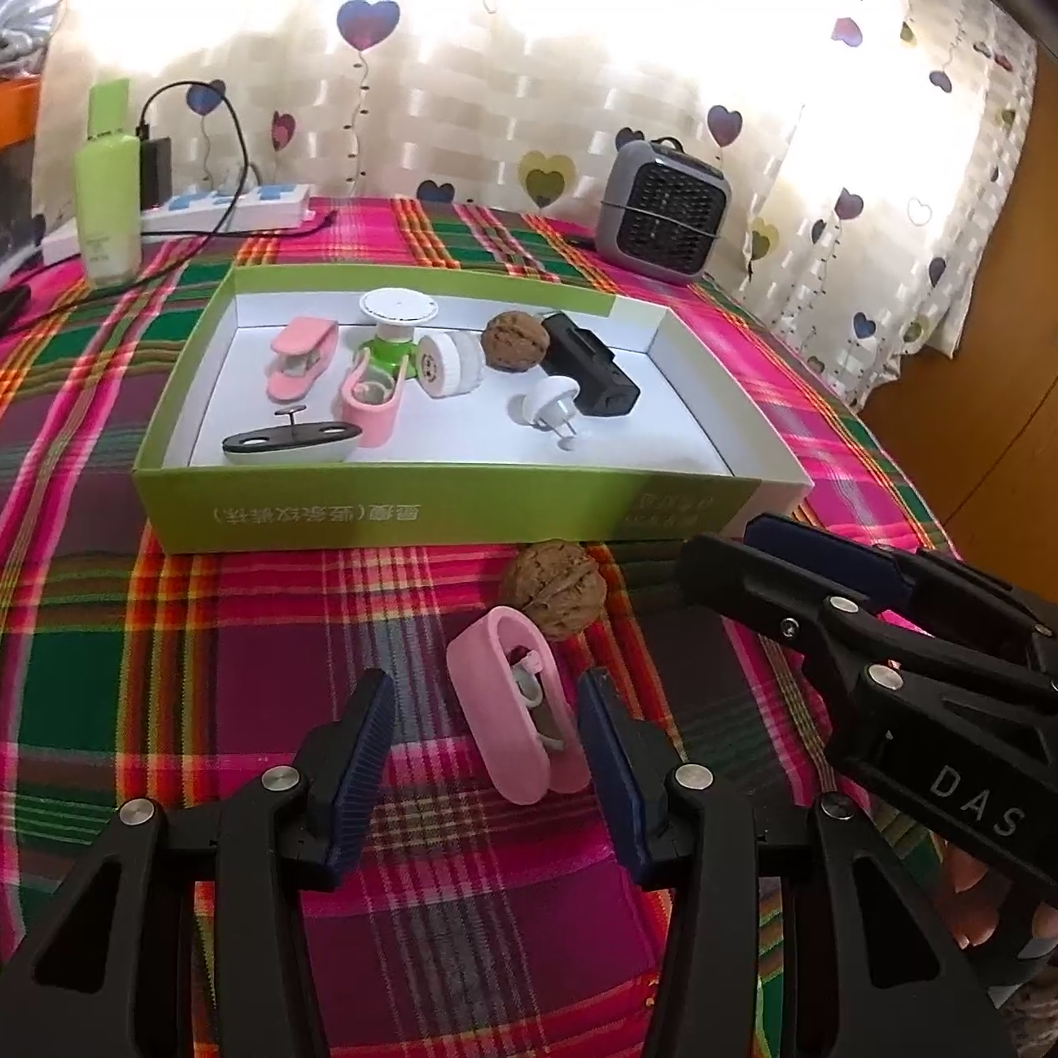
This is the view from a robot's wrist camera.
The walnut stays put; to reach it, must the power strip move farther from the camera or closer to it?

closer

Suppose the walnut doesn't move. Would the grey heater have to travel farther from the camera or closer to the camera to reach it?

closer

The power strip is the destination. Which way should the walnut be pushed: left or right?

left

